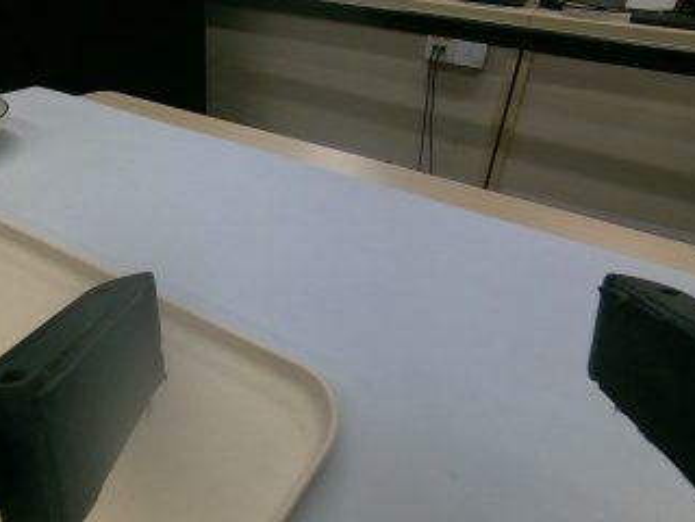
* **point-to-point distance the spot at (448, 296)–the spot at (363, 120) (mm):** 1367
* **the spot at (383, 479) depth estimate (mm):** 192
* **distance camera to the spot at (363, 120) (mm):** 1574
* **the spot at (448, 296) depth (mm):** 298
